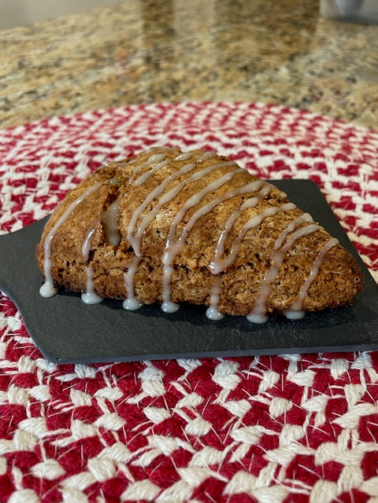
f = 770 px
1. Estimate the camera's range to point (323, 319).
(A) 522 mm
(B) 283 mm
(B)
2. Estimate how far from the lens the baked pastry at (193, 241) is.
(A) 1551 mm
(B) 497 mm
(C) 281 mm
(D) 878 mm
(C)
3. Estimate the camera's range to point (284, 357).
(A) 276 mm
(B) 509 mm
(A)
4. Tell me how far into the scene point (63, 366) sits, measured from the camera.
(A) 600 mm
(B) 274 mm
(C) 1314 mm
(B)
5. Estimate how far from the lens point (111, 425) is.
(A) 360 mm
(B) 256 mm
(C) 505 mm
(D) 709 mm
(B)
